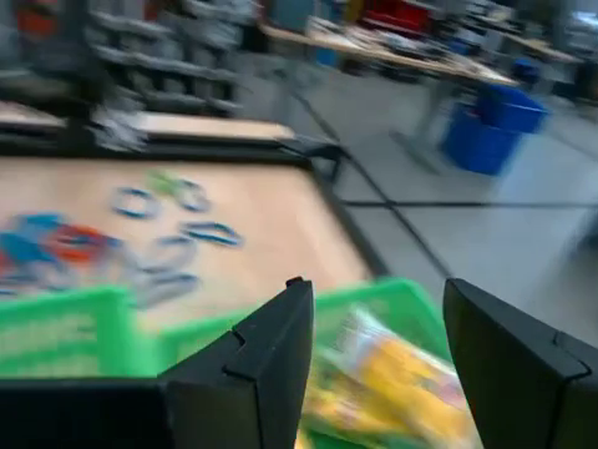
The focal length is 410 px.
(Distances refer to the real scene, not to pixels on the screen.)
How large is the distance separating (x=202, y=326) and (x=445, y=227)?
2446 millimetres

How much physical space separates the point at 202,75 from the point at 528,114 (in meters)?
2.432

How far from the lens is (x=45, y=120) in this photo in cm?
67.2

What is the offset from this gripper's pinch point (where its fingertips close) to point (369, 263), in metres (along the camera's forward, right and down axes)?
(0.460, 0.080, 0.037)

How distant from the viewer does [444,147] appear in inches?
135.24

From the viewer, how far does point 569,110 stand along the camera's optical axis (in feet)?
16.862

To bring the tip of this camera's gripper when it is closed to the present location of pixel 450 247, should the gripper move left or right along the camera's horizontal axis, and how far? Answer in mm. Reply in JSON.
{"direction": "right", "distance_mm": 865}

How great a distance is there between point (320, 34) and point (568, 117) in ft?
14.482

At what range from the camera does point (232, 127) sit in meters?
0.818

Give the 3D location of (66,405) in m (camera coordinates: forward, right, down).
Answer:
(0.037, -0.020, 0.016)

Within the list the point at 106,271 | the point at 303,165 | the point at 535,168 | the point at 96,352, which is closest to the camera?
the point at 96,352

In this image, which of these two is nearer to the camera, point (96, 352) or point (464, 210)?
point (96, 352)

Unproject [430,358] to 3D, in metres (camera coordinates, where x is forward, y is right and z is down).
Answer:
(0.195, 0.066, 0.067)

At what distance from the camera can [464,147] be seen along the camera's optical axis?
10.479ft

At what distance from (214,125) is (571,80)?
5.679 metres

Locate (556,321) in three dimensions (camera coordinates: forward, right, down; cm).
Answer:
(191.3, 131.3, 49.3)

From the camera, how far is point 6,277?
0.435 metres

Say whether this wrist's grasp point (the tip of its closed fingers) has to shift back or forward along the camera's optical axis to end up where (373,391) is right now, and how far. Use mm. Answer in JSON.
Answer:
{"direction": "forward", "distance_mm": 93}

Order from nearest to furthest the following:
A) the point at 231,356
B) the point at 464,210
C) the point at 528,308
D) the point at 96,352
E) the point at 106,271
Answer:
1. the point at 231,356
2. the point at 96,352
3. the point at 106,271
4. the point at 528,308
5. the point at 464,210

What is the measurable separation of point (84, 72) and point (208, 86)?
179.8cm

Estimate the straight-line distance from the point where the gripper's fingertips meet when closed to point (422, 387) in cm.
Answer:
11.1

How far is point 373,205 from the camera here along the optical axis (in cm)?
246.8

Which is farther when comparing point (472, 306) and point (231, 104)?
point (231, 104)

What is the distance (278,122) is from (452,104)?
1.545 metres

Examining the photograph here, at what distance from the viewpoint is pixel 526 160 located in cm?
377.6

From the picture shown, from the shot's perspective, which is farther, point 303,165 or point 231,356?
point 303,165

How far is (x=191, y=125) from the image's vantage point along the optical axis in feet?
2.567
